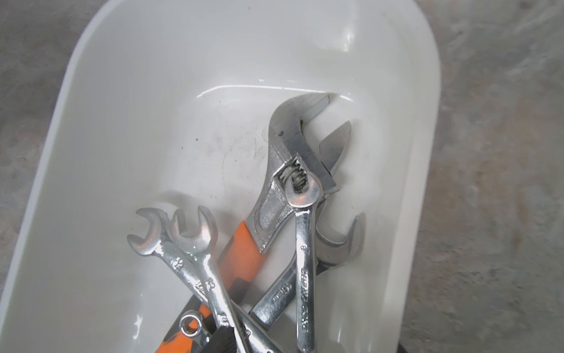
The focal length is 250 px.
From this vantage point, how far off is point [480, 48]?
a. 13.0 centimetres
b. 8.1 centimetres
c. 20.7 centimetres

a.

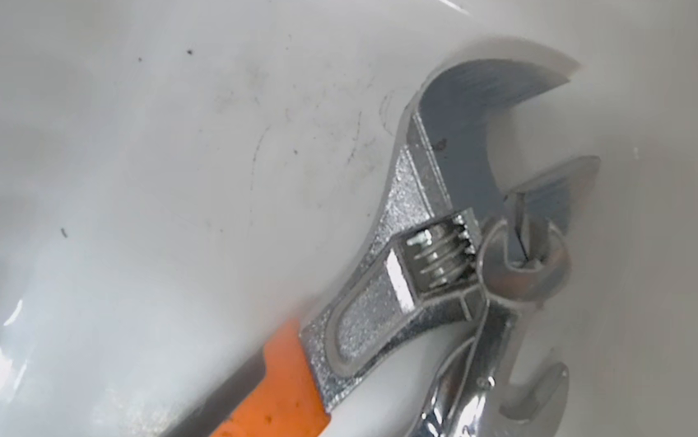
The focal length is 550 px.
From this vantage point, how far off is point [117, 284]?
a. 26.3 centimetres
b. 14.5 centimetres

b.

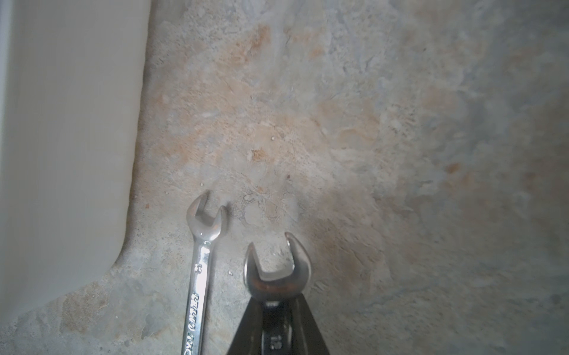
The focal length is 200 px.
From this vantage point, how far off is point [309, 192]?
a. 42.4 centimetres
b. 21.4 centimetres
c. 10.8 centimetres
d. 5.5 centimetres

c.

